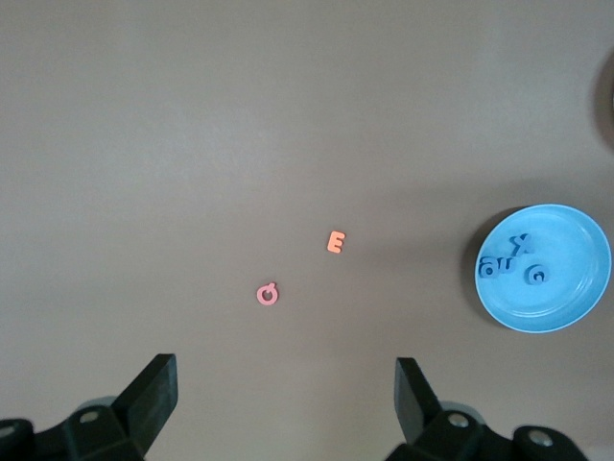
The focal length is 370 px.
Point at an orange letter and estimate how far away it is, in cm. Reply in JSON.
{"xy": [336, 240], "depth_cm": 57.4}
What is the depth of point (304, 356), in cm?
62.0
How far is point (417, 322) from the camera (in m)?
0.600
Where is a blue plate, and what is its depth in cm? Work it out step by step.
Pixel: (544, 261)
Edges: (543, 205), (543, 331)
Apparent span = 331 - 205 = 126 px
Physical span ≈ 19.6 cm
Depth = focal length · physical span / apparent span = 370 · 19.6 / 126 = 57.6 cm
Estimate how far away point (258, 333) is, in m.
0.616
